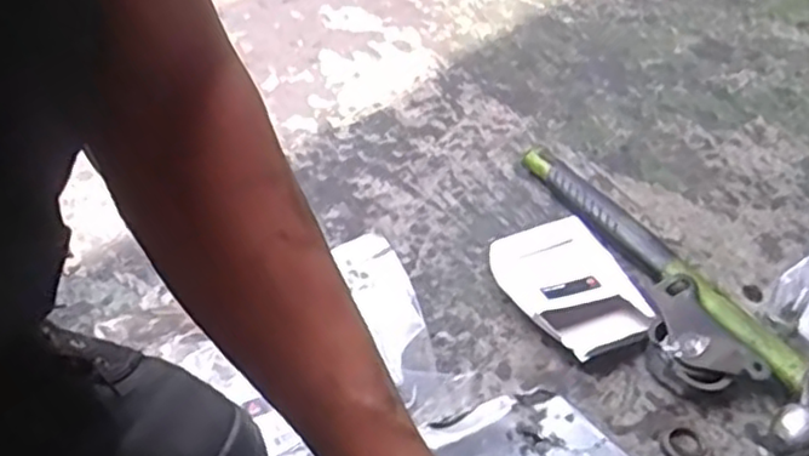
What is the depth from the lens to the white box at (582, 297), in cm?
65.1
